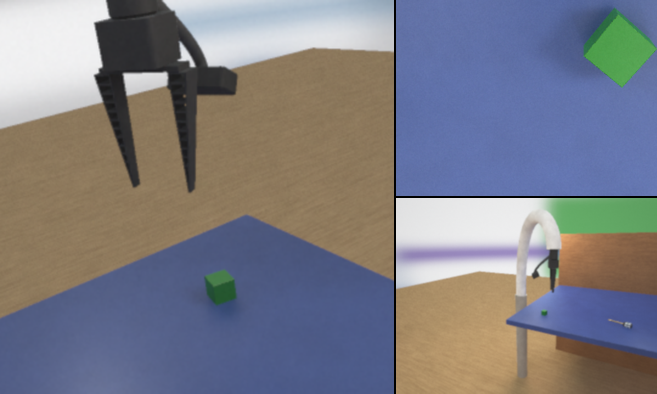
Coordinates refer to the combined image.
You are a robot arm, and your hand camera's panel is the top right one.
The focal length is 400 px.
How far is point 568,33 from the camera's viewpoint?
0.743 ft

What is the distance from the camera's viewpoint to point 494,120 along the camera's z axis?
0.821 feet

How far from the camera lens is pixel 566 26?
0.23m

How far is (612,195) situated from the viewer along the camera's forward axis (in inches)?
10.13

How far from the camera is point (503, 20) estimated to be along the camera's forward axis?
229 mm

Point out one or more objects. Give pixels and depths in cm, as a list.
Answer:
- cube (618, 48): 19.9 cm
